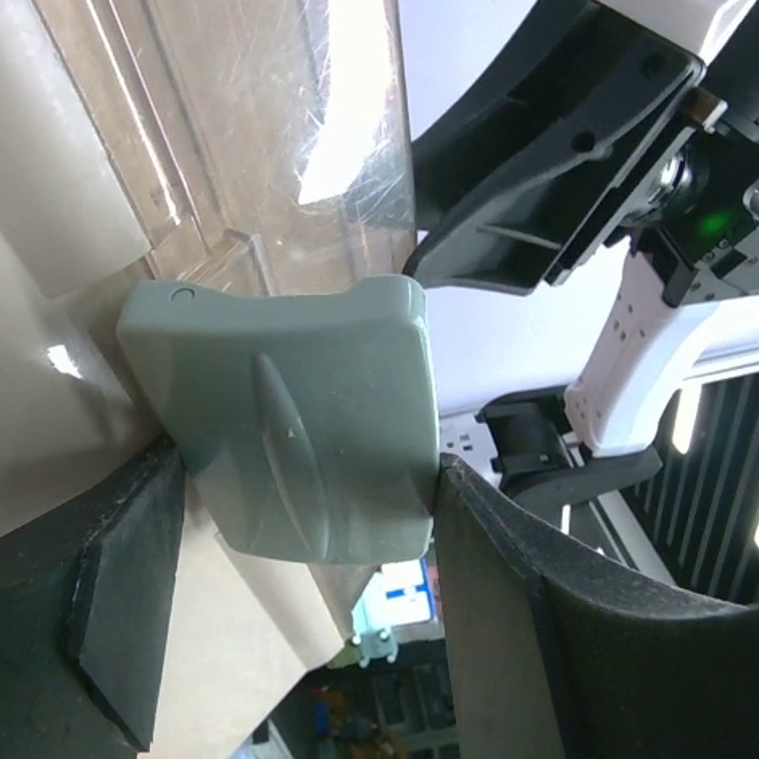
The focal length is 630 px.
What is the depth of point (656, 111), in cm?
20.9
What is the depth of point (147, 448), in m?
0.131
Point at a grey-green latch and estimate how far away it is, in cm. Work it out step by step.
Pixel: (295, 403)
Edges: (164, 425), (436, 418)
Size in pixels = √((436 − 164)² + (425 − 418)²) = 272 px
True size ≈ 5.2 cm
Distance from the camera = focal length × true size / size in pixels = 630 × 5.2 / 272 = 12.0 cm
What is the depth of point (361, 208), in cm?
19.2
